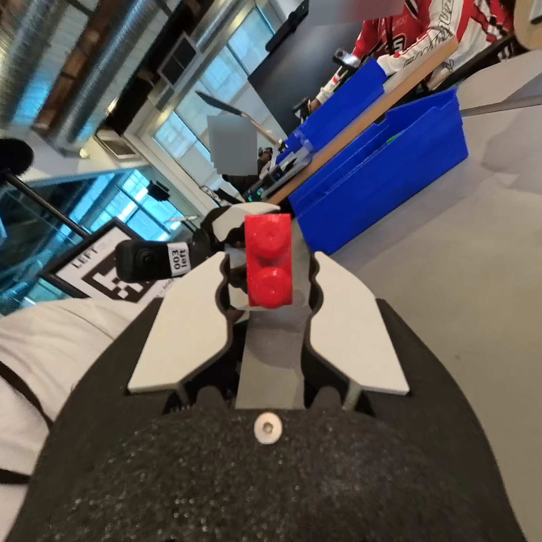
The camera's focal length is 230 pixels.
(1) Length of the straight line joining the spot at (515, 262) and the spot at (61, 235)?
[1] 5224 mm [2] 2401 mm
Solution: [1] 5224 mm
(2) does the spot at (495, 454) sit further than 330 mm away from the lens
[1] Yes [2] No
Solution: [2] No
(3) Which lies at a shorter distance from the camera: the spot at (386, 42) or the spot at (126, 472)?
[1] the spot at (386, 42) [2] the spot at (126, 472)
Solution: [2] the spot at (126, 472)
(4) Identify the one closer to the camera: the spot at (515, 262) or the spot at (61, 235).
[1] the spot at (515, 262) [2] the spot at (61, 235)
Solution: [1] the spot at (515, 262)
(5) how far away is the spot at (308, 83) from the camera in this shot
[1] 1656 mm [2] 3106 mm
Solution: [2] 3106 mm
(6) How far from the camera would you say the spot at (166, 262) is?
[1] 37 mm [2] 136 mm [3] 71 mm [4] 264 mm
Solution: [4] 264 mm
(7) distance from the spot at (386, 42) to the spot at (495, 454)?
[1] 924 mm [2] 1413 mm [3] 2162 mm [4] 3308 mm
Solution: [2] 1413 mm
